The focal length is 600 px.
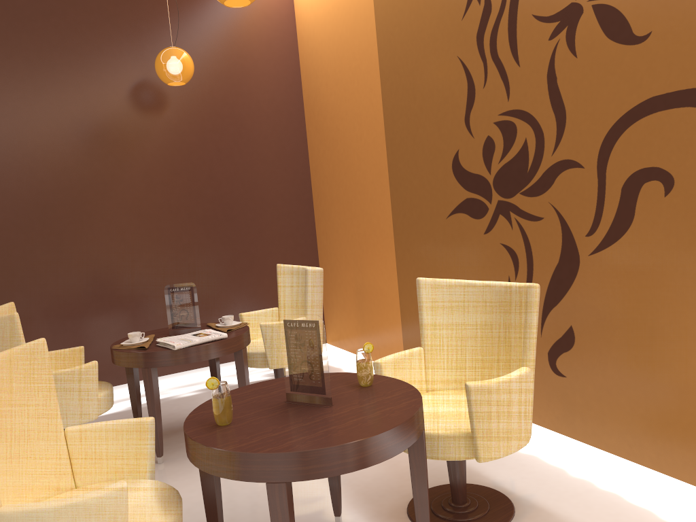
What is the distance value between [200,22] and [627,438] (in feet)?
15.4

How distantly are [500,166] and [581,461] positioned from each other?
1.62 m

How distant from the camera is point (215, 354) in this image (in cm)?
359

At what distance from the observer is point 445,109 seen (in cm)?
378

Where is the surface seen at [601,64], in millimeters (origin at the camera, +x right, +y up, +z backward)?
(1136, 881, -2698)

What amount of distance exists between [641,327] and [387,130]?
240 cm

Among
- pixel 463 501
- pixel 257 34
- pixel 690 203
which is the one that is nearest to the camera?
pixel 690 203

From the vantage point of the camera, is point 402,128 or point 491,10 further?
point 402,128

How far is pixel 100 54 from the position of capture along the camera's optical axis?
4.97m

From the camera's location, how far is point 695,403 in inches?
97.6

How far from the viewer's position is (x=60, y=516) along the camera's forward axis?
63.2 inches

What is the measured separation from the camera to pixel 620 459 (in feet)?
9.86

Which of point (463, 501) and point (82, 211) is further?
point (82, 211)

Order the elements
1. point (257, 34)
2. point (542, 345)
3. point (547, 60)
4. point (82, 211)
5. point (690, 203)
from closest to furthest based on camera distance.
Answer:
point (690, 203), point (547, 60), point (542, 345), point (82, 211), point (257, 34)

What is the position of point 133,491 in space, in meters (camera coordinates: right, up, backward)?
(-0.76, -0.81, -2.13)

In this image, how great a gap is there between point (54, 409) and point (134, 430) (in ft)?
0.96

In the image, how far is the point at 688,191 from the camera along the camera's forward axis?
240 cm

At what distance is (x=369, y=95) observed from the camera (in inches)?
183

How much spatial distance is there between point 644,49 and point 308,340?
1826 millimetres

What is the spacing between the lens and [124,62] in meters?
5.07

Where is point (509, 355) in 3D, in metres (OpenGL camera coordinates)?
(0.74, -0.43, -2.76)

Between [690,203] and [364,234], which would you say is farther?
[364,234]

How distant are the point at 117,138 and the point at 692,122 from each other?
427 cm
